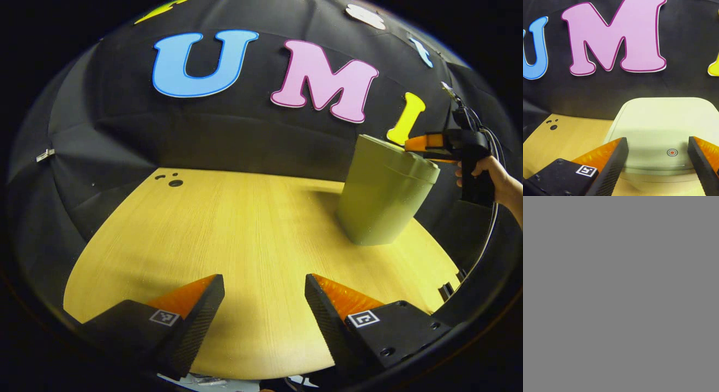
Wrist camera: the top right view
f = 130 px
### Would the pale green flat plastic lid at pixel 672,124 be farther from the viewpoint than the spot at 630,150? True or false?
True.

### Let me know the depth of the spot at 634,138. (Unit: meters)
0.175 meters.

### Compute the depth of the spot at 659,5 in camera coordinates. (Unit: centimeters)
24.2 centimeters.

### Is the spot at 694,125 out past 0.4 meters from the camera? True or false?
False.

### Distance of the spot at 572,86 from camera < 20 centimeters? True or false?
False.

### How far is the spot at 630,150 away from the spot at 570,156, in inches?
17.8 inches.

